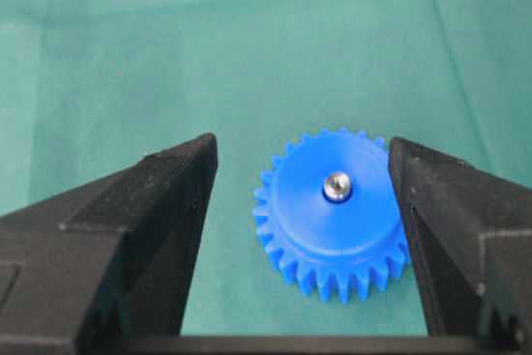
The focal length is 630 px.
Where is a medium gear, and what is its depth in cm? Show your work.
Pixel: (329, 215)
Edges: (310, 134), (345, 303)
Apparent size = √((345 − 310)² + (303 − 134)²) = 173 px
Physical size ≈ 7.9 cm
Depth = focal length × physical size ÷ apparent size = 630 × 7.9 ÷ 173 = 28.8 cm
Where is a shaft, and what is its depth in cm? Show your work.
Pixel: (337, 186)
Edges: (337, 172), (337, 202)
Apparent size = 202 − 172 = 30 px
Physical size ≈ 1.4 cm
Depth = focal length × physical size ÷ apparent size = 630 × 1.4 ÷ 30 = 29.4 cm
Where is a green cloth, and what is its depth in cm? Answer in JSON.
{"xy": [289, 6], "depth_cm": 38.2}
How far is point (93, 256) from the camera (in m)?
0.09
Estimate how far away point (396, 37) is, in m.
0.37
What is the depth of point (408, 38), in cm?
36.5
